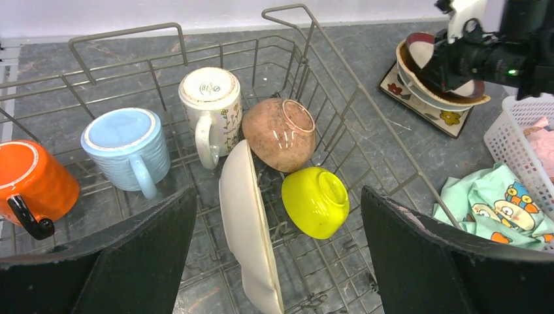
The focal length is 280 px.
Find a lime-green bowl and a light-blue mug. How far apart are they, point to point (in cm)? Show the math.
Lime-green bowl: at (314, 192), depth ≈ 39.0 cm
Light-blue mug: at (123, 145), depth ≈ 35.9 cm
Difference across the image ≈ 25.6 cm
Depth difference = 39.0 - 35.9 = 3.1 cm
Distance = √(difference across the image² + depth difference²) = √(25.6² + 3.1²) = 25.8 cm
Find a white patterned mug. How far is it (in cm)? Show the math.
Position in the image: (210, 85)
Edges: (189, 124), (241, 107)
Apparent size = √((241 - 189)² + (124 - 107)²) = 55 px
Real size ≈ 8.0 cm
Depth = focal length × real size / apparent size = 280 × 8.0 / 55 = 40.7 cm
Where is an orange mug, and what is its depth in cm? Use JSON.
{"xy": [39, 186], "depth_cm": 33.8}
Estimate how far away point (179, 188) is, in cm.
48.4
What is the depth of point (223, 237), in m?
0.461
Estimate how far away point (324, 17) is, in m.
0.739
